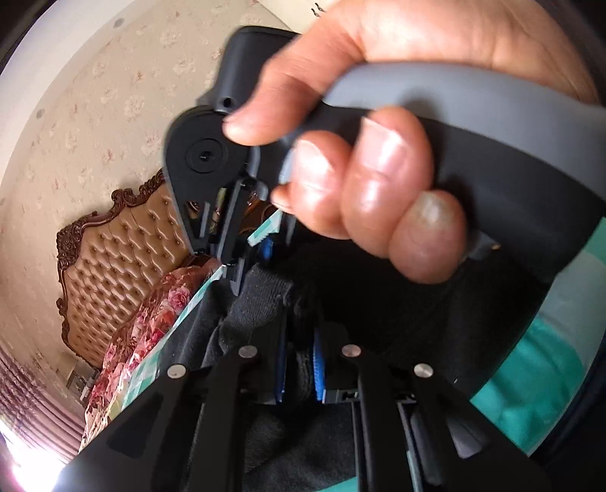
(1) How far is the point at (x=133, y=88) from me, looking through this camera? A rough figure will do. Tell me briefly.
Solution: The point at (x=133, y=88) is at a depth of 1.04 meters.
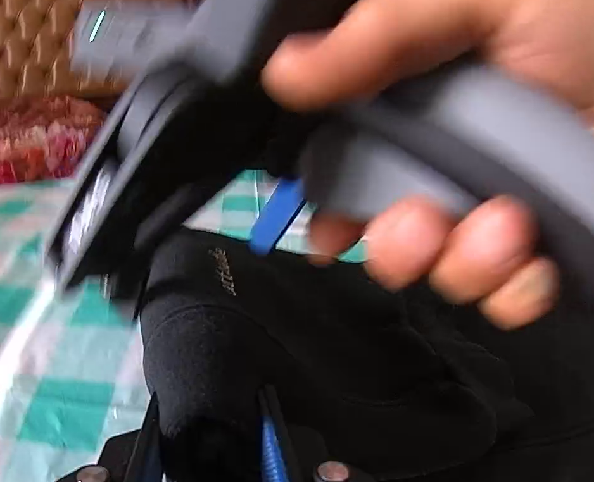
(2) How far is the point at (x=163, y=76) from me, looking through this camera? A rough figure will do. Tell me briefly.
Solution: The point at (x=163, y=76) is at a depth of 0.10 meters.
